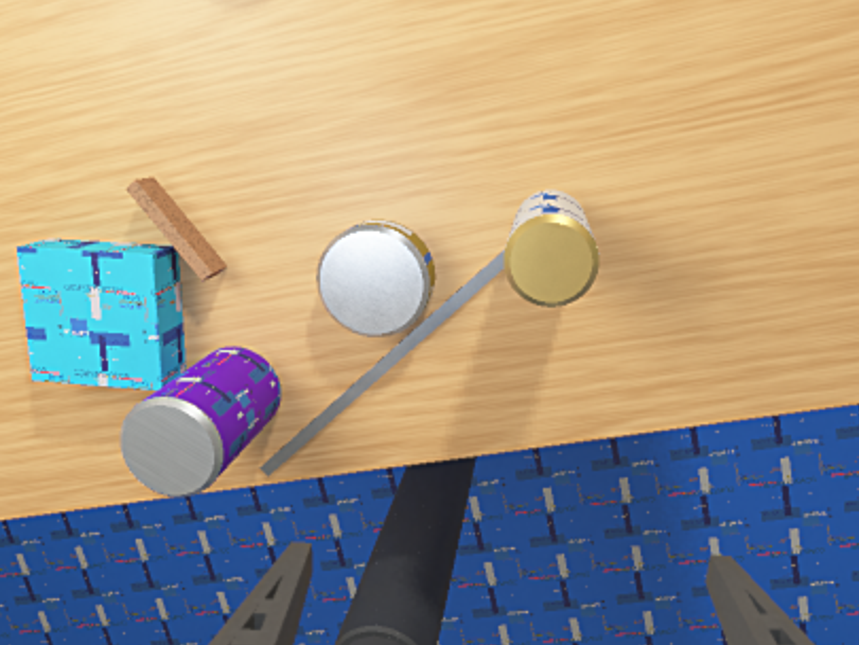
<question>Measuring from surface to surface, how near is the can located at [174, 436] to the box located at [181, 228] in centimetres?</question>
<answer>6.0 cm</answer>
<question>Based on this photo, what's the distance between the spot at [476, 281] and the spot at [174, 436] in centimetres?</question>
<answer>23.5 cm</answer>
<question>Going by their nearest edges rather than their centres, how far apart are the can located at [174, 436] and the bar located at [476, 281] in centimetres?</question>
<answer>2.4 cm</answer>
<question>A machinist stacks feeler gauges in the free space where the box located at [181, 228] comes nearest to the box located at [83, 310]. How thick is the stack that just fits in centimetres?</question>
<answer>1.1 cm</answer>
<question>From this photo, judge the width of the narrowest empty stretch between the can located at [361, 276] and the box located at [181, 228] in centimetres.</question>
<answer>8.3 cm</answer>
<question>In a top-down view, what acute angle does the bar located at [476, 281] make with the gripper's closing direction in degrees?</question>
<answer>45°</answer>
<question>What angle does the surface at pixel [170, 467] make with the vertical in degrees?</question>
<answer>90°</answer>
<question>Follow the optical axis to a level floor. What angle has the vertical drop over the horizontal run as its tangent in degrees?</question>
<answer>70°</answer>
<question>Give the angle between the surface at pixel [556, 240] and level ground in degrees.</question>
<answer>0°</answer>
